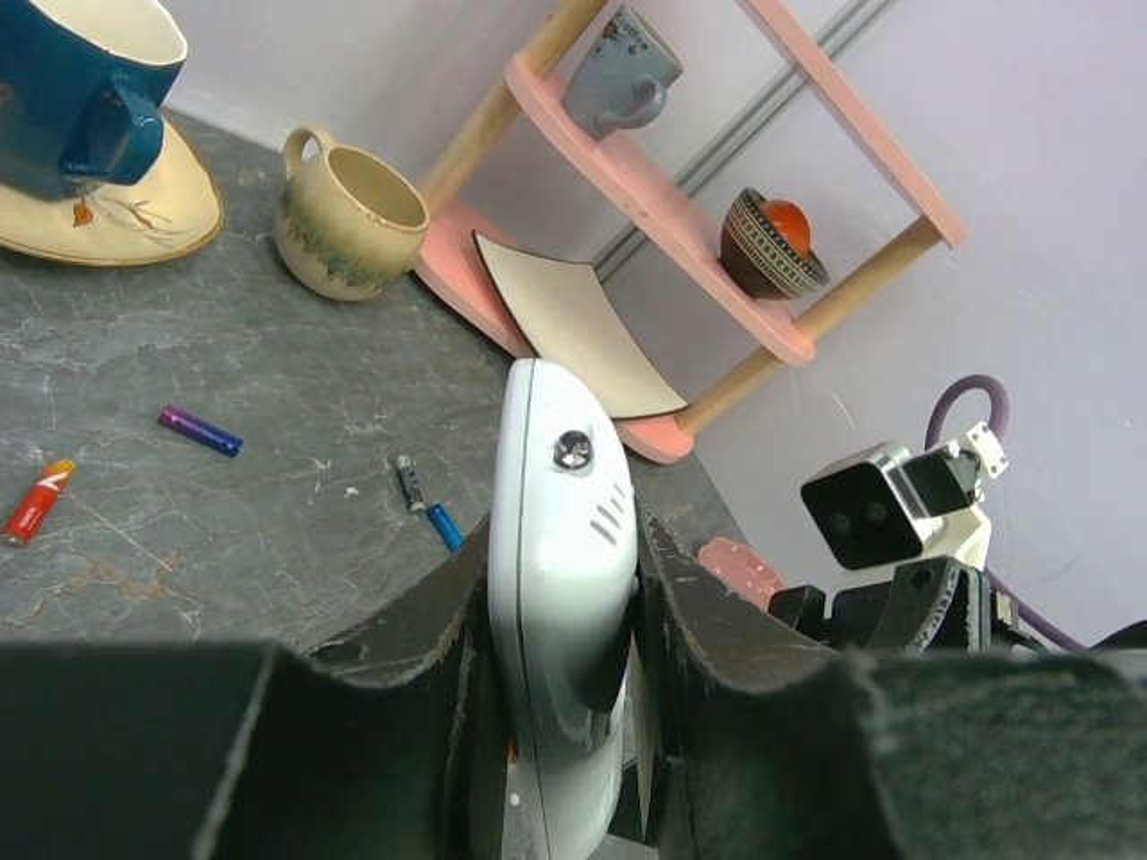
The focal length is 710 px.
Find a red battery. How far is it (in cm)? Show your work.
Location: (36, 502)
Endpoints: (12, 541), (66, 459)
Apparent size = sqrt((66 - 12)**2 + (541 - 459)**2) = 98 px
Physical size ~ 4.2 cm
Depth = focal length * physical size / apparent size = 710 * 4.2 / 98 = 30.4 cm
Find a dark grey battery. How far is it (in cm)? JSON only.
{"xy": [411, 481], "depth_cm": 46.7}
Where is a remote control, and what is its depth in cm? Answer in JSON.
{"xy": [558, 538], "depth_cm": 10.3}
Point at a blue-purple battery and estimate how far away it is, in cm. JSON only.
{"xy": [198, 430], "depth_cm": 37.5}
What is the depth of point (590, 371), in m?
0.683
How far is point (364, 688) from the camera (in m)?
0.045
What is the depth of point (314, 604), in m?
0.370
